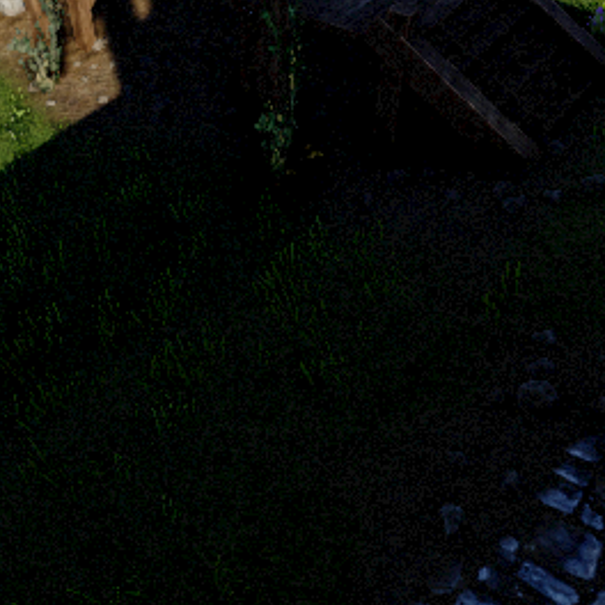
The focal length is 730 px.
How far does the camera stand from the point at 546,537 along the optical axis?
5891 mm

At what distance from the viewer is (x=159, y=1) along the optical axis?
16.6 meters

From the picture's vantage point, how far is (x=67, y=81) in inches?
589

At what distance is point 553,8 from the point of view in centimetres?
1278

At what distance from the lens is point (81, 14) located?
14.9m

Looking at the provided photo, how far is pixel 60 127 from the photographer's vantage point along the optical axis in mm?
13471

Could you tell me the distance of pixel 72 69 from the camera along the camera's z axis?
15232 mm
